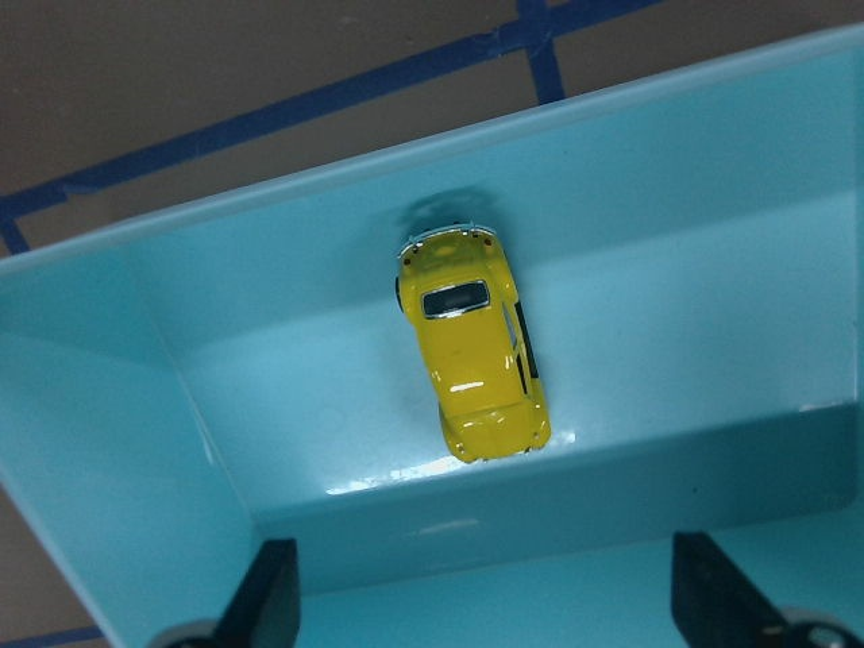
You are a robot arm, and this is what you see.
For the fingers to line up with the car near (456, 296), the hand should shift 0.4 cm left.
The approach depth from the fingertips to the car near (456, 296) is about 8.1 cm.
